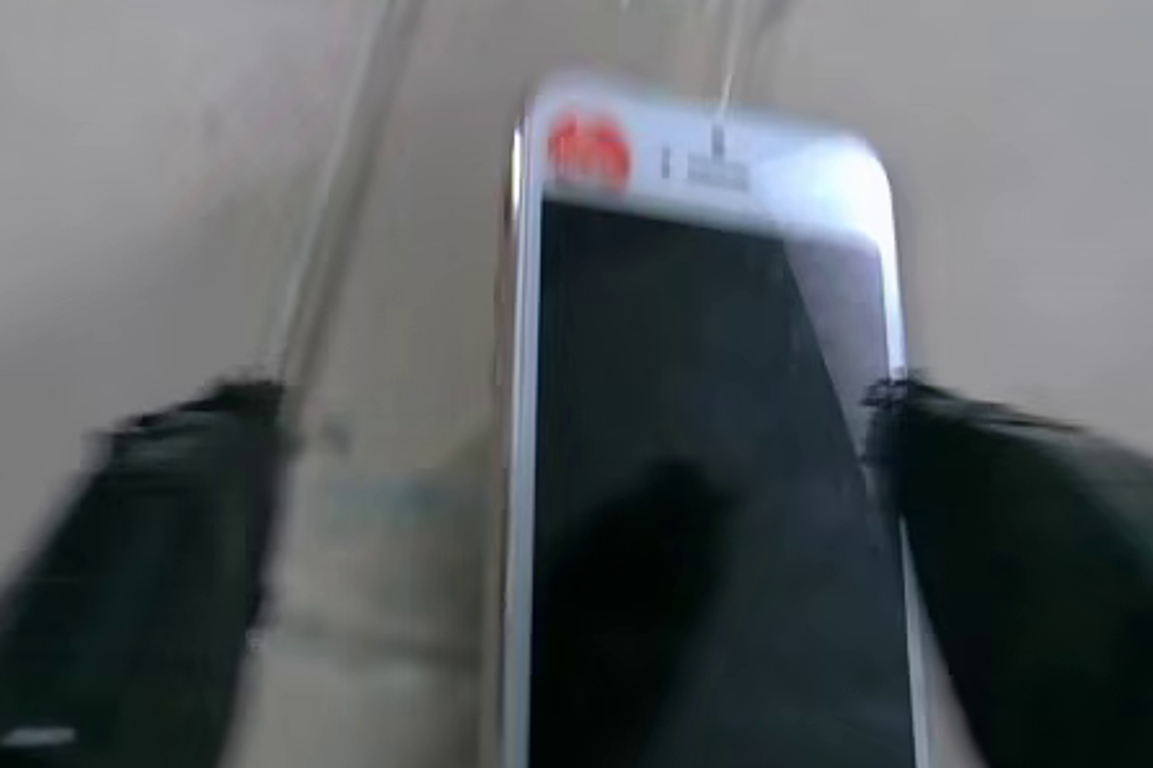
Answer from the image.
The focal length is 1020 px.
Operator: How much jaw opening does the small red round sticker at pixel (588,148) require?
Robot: 1.0 centimeters.
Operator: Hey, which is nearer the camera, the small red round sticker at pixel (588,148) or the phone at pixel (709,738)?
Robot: The phone.
